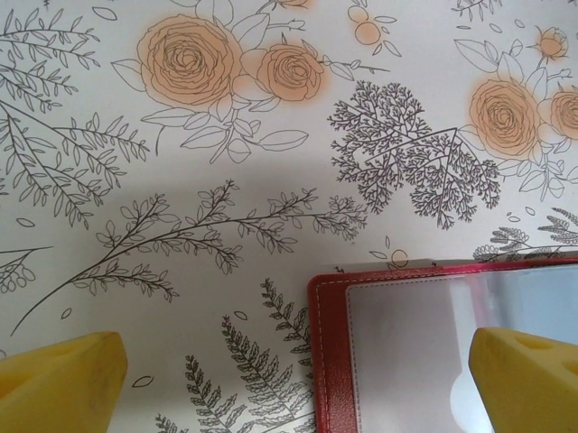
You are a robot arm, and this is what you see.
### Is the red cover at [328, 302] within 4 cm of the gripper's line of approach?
Yes

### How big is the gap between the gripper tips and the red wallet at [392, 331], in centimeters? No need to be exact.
Close to 6 cm.

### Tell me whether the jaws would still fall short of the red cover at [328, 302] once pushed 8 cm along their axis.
No

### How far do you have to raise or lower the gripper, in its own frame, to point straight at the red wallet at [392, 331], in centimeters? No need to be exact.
Move the gripper 3 cm down.

